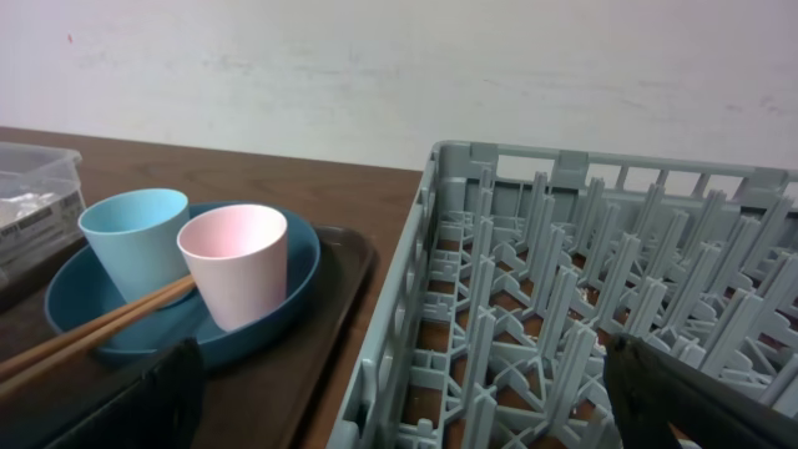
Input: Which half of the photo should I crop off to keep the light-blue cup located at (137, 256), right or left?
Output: Right.
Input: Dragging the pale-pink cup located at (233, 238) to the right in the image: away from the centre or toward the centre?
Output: Toward the centre.
